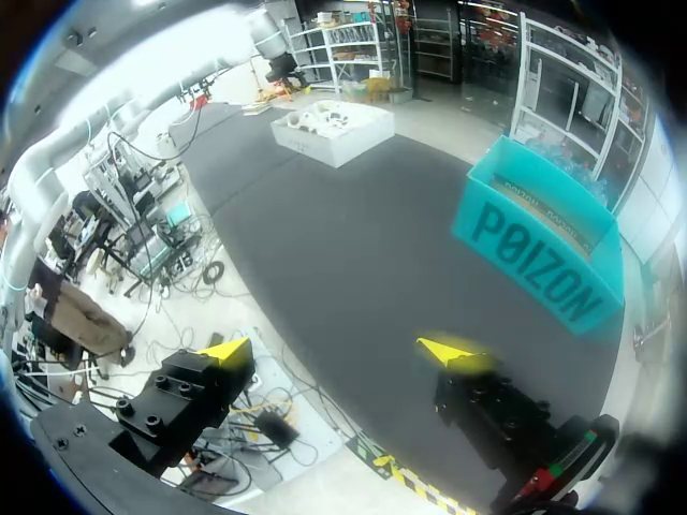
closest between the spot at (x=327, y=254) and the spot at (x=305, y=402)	The spot at (x=327, y=254)
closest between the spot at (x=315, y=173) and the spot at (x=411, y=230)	The spot at (x=411, y=230)
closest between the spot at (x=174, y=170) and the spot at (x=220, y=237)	The spot at (x=220, y=237)
